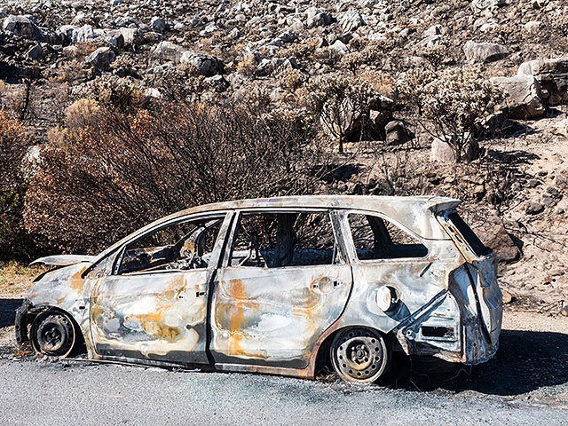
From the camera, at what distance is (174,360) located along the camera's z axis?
4.94 m

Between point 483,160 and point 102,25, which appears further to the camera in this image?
point 102,25

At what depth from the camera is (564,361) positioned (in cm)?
525

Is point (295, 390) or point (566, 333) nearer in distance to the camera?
point (295, 390)

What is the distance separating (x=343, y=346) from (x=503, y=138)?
44.7 ft

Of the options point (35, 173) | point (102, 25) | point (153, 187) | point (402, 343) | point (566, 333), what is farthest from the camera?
point (102, 25)

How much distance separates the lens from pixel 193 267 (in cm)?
575

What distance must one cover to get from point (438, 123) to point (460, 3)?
24647 millimetres

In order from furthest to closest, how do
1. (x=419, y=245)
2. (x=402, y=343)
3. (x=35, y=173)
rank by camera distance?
(x=35, y=173), (x=419, y=245), (x=402, y=343)

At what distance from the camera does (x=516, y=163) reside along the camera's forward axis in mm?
14625

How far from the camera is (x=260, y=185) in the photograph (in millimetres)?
10812

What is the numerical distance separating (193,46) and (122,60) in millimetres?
7277

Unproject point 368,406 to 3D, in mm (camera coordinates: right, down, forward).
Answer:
(646, 1479, 4188)

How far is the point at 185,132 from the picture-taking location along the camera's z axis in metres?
10.6

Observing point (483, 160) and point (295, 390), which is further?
point (483, 160)

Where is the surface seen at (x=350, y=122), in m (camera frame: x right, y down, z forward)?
(2.17, -2.99, 18.03)

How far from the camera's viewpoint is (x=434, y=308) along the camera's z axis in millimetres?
4285

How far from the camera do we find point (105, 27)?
141ft

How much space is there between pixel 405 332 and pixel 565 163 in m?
12.0

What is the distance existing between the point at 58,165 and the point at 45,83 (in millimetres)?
22713

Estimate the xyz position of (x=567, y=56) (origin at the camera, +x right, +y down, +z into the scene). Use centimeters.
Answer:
(1116, -616, 2161)

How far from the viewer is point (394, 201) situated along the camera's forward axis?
15.5 feet

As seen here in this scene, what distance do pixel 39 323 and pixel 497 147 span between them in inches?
529
